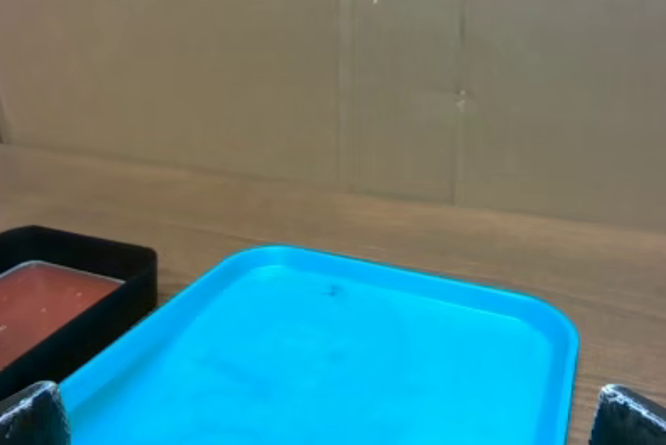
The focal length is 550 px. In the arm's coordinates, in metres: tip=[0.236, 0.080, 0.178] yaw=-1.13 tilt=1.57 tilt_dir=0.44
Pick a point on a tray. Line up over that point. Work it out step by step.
Tray: pixel (349, 368)
Going straight down, the gripper lands: below the image
Offset right in the image ≈ 0.008 m
Offset up in the image ≈ 0.227 m
Image right, in the arm's axes = (cos(yaw), sin(yaw)) = (cos(-1.13), sin(-1.13)) = (0.427, -0.904)
Image up, in the arm's axes = (-sin(yaw), cos(yaw)) = (0.904, 0.427)
Move = offset right × image right + offset up × image up = 0.008 × (0.427, -0.904) + 0.227 × (0.904, 0.427) = (0.209, 0.090) m
Goal = tip + move = (0.236, 0.080) + (0.209, 0.090) = (0.445, 0.170) m
Length of the move = √(0.209² + 0.090²) = 0.228 m
Lined up before moving (within 0.02 m)? 0.228 ≥ 0.02, so no
